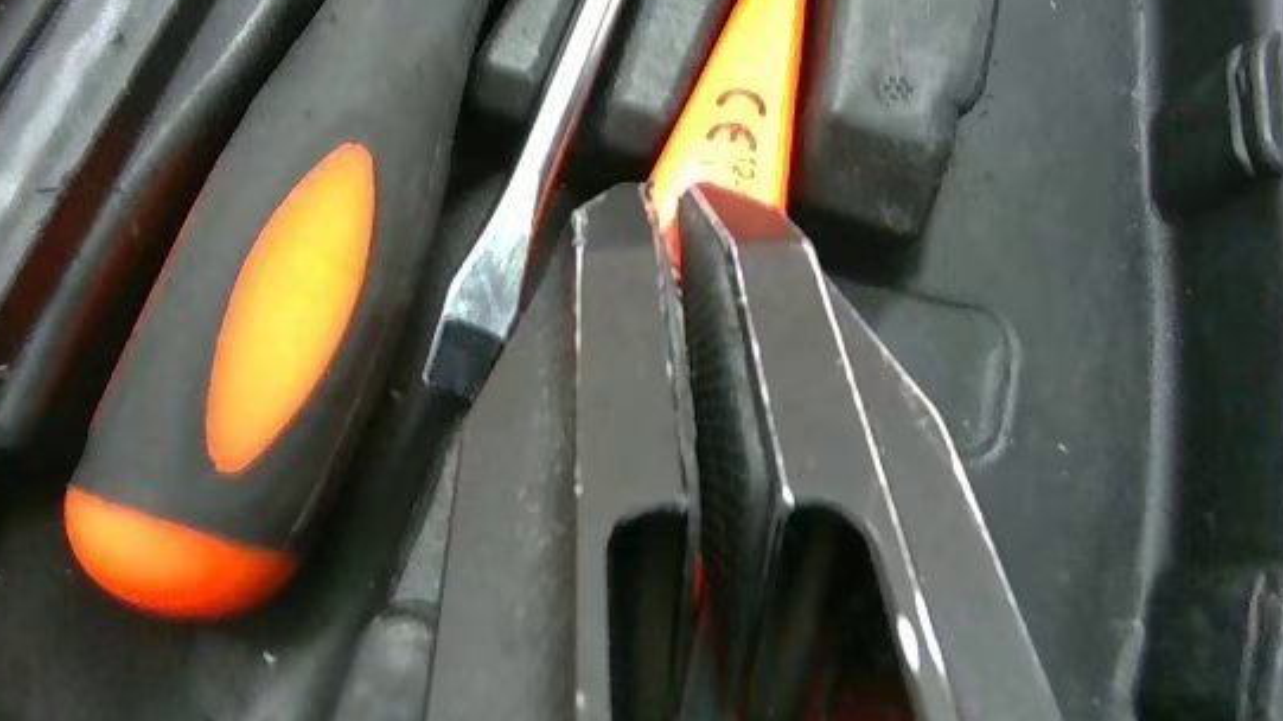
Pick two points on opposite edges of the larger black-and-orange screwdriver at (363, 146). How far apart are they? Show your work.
Physical span ~ 2.2 cm
Edge pixels: (259, 96), (443, 186)
Span in pixels = sqrt((443 - 259)**2 + (186 - 96)**2) = 205 px
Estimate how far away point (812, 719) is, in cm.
6.4
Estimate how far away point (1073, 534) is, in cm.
10.4
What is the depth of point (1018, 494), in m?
0.11
